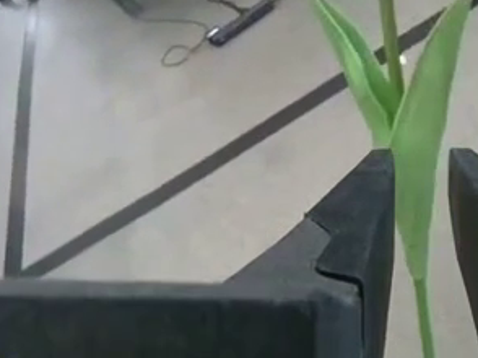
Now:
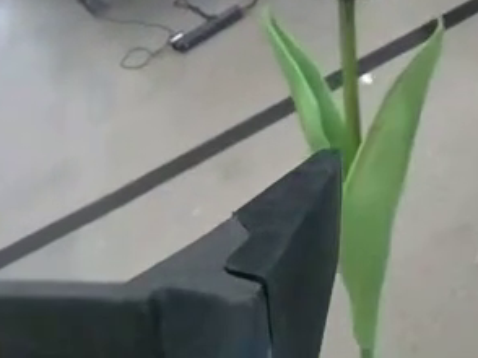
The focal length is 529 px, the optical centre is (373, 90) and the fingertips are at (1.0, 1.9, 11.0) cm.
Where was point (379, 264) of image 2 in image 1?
[426, 206]
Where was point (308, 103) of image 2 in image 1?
[355, 65]
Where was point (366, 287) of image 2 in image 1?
[416, 223]
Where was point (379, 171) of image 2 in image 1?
[421, 118]
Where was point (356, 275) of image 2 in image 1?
[407, 216]
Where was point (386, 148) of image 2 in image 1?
[426, 96]
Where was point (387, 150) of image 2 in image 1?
[428, 97]
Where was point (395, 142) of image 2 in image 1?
[435, 91]
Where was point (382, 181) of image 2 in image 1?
[425, 127]
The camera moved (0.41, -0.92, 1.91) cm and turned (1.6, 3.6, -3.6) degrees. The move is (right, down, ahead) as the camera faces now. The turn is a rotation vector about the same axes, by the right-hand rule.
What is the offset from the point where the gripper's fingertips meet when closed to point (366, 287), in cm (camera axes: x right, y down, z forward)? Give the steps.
In image 1: (416, 223)
Lens distortion: small
Without the rotation = (416, 223) rotated by (-1.6, -3.6, 3.6) degrees = (374, 240)
Shift in y = 240 − 287 = -47 px
Pixels from centre = 240 − 90 = 150 px
Depth = (focal length × move down − pixels from centre × move ahead) ÷ shift = (529 × (-0.92) − 150 × 1.91) ÷ (-47) = (-486.68 − 286.5) ÷ (-47) = -773.18 ÷ (-47) = 16.5 cm
Right of the camera = (x − centre x) × depth ÷ focal length = (366 − 373) × 16.5 ÷ 529 = -0.2 cm
Down from the camera = (y − centre y) × depth ÷ focal length = (287 − 90) × 16.5 ÷ 529 = 6.1 cm
Offset = (right, down, depth) − fingertips = (-0.2, 6.1, 16.5) − (1.0, 1.9, 11.0) = (-1.2, 4.2, 5.5) cm
Between the fingers? no
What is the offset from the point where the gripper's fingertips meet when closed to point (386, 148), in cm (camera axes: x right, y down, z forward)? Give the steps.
In image 1: (426, 96)
Lens distortion: small
Without the rotation = (426, 96) rotated by (-1.6, -3.6, 3.6) degrees = (392, 113)
Shift in y = 113 − 148 = -35 px
Pixels from centre = 113 − 90 = 23 px
Depth = (focal length × move down − pixels from centre × move ahead) ÷ shift = (529 × (-0.92) − 23 × 1.91) ÷ (-35) = (-486.68 − 43.93) ÷ (-35) = -530.61 ÷ (-35) = 15.2 cm
Right of the camera = (x − centre x) × depth ÷ focal length = (386 − 373) × 15.2 ÷ 529 = 0.4 cm
Down from the camera = (y − centre y) × depth ÷ focal length = (148 − 90) × 15.2 ÷ 529 = 1.7 cm
Offset = (right, down, depth) − fingertips = (0.4, 1.7, 15.2) − (1.0, 1.9, 11.0) = (-0.6, -0.2, 4.2) cm
Between the fingers? no
